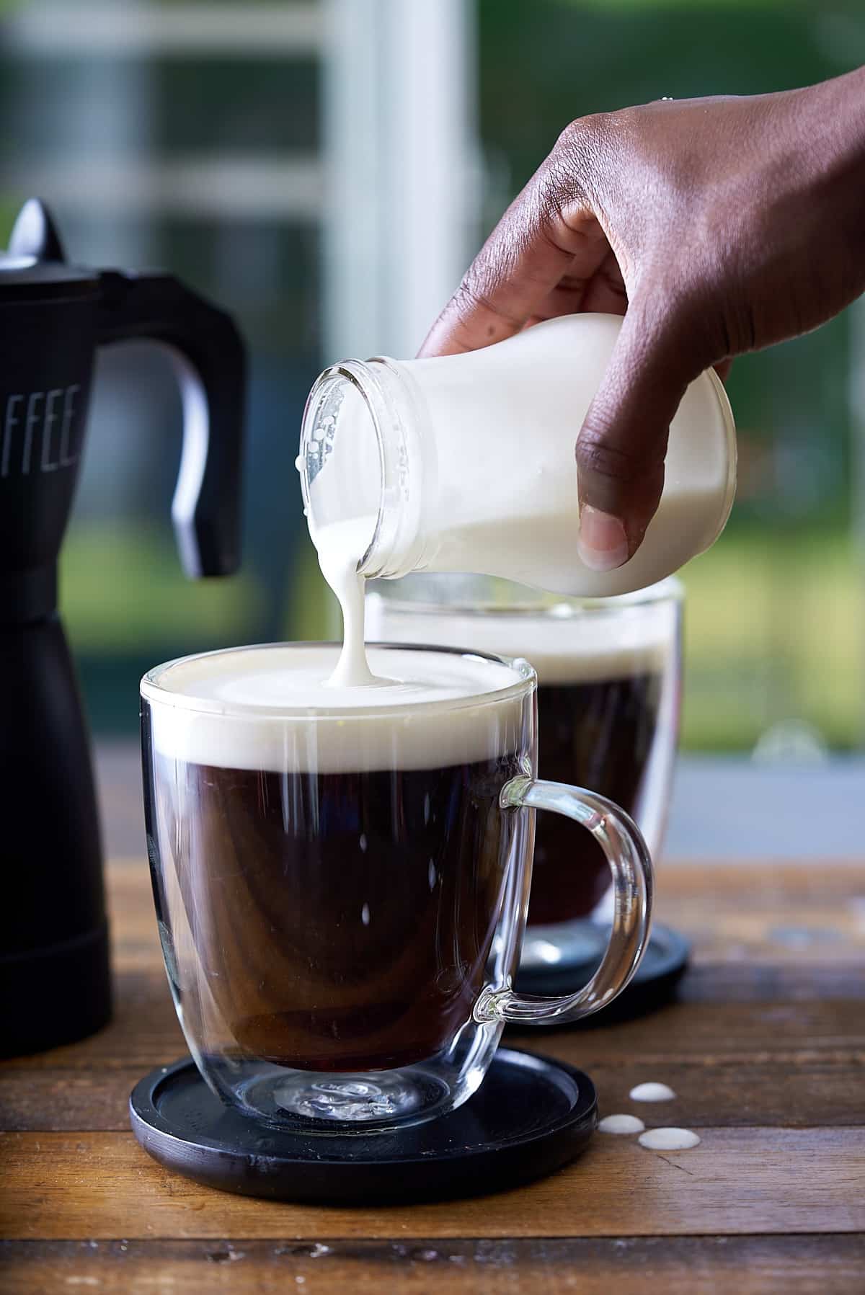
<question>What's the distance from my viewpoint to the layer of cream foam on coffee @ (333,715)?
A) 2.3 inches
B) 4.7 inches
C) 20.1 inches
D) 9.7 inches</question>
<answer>C</answer>
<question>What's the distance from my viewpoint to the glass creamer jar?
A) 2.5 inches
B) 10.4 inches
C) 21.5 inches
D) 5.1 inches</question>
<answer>C</answer>
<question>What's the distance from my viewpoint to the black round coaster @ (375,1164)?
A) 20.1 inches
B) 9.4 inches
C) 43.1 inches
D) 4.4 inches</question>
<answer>A</answer>
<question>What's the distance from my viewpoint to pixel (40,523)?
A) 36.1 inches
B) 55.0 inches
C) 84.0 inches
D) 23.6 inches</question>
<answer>D</answer>
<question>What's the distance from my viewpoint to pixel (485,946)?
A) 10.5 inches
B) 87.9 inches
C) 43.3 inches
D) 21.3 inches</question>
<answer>D</answer>
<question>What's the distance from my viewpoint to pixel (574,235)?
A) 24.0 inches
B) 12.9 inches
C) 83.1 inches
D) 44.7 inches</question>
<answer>A</answer>
